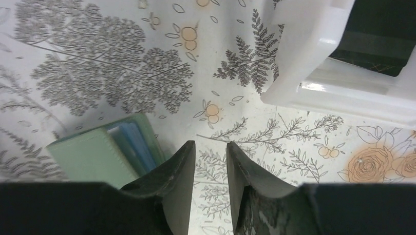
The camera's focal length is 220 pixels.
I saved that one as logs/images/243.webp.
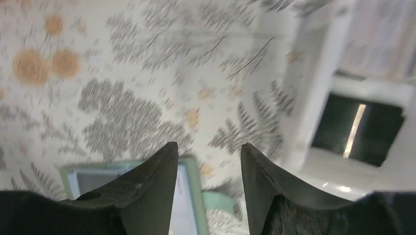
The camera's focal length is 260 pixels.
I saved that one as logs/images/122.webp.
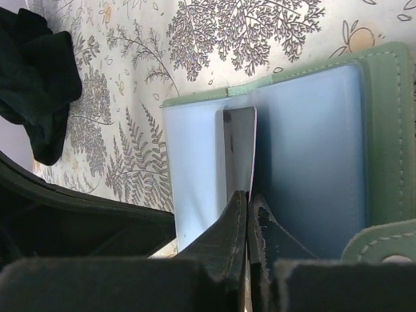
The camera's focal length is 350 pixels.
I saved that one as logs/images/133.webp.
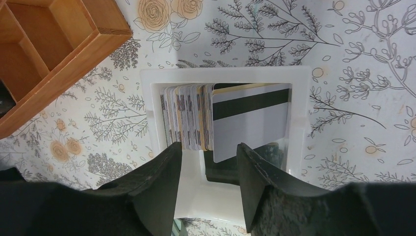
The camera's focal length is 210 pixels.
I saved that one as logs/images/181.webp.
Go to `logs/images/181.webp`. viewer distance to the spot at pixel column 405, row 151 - 19 centimetres
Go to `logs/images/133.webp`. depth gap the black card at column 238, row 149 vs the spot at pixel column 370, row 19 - 5 centimetres
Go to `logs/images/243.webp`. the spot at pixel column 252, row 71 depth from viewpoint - 17 centimetres
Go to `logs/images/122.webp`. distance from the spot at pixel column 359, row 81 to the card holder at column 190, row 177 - 19 centimetres
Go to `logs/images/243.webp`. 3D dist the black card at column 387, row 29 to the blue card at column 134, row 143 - 20 centimetres
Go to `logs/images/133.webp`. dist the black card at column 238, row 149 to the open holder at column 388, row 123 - 8 centimetres
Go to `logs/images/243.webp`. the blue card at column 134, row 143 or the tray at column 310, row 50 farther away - the blue card
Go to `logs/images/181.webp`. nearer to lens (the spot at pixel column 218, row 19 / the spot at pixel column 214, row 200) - the spot at pixel column 218, row 19
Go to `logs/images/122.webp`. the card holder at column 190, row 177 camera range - 28 centimetres
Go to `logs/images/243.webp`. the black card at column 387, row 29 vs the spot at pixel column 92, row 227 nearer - the spot at pixel column 92, row 227
